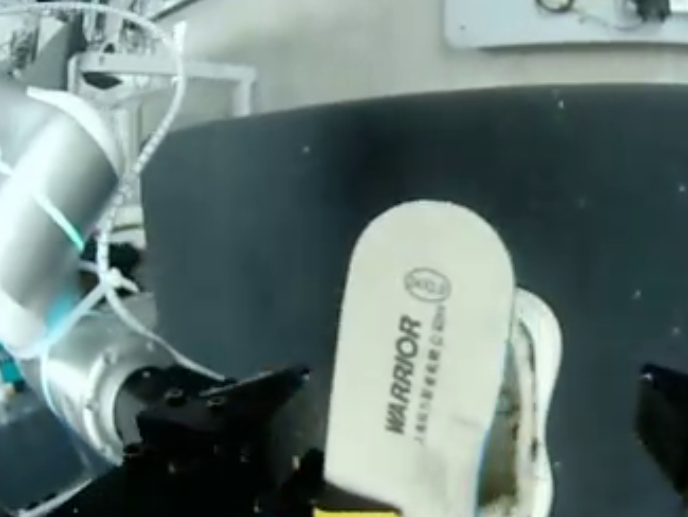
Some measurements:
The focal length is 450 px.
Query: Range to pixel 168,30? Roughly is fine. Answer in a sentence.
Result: Pixel 168,30 lies at roughly 1.83m from the camera.
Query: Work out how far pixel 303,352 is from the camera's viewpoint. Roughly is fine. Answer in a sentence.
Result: Pixel 303,352 sits 0.47m from the camera.
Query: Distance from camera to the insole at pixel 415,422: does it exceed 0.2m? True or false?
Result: false
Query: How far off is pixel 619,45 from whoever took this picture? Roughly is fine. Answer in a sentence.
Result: The scene depth at pixel 619,45 is 0.75m.
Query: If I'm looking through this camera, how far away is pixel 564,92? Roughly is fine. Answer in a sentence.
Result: In this image, the depth of pixel 564,92 is roughly 0.25m.
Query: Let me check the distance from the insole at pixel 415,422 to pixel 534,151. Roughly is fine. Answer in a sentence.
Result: Measured point to point, the insole at pixel 415,422 and pixel 534,151 are 0.20m apart.
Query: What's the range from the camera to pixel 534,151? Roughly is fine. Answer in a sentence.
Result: The photo places pixel 534,151 at a depth of 0.27m.
